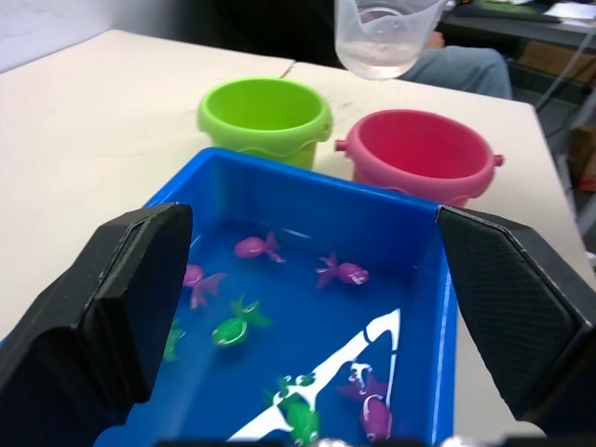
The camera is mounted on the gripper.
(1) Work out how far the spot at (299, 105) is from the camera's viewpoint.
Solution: 37.8 centimetres.
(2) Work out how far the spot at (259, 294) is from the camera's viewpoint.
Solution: 27.0 centimetres.
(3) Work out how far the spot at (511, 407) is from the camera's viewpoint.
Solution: 6.9 centimetres.
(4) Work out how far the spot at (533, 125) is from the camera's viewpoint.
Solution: 56.7 centimetres.
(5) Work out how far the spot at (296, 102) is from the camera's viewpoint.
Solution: 37.8 centimetres.
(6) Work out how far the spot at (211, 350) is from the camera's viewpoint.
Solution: 23.6 centimetres.
